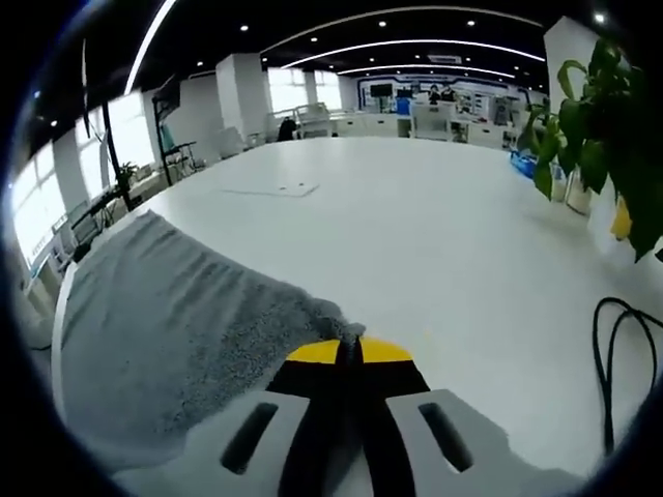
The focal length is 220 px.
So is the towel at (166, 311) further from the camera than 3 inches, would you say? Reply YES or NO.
YES
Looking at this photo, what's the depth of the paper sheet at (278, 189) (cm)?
approx. 37.8 centimetres
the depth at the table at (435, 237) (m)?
approx. 0.211 metres
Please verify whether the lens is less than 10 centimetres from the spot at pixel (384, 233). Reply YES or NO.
NO
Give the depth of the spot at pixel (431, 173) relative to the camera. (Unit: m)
approx. 0.376 metres
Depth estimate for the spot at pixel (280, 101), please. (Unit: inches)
approx. 182.3 inches
